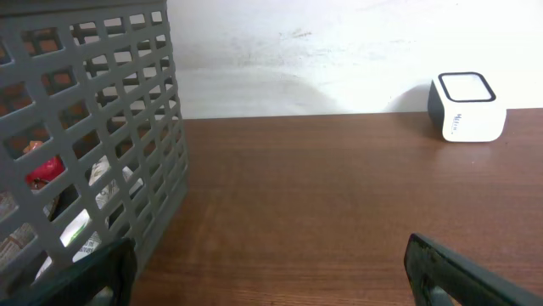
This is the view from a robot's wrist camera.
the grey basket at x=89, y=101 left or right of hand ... Left.
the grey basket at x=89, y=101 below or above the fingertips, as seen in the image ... Above.
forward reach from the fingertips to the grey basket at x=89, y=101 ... 120 mm.
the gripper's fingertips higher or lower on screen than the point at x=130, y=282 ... Higher.
